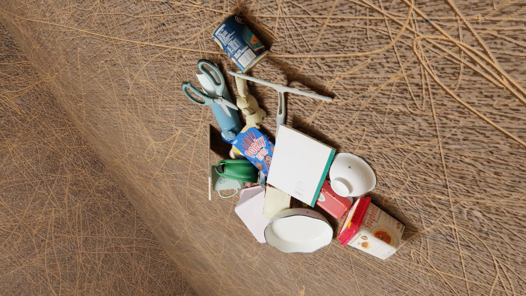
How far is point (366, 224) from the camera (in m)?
0.857
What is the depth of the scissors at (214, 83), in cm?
97.5
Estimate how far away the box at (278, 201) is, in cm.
113.3
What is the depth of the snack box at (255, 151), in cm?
105.7
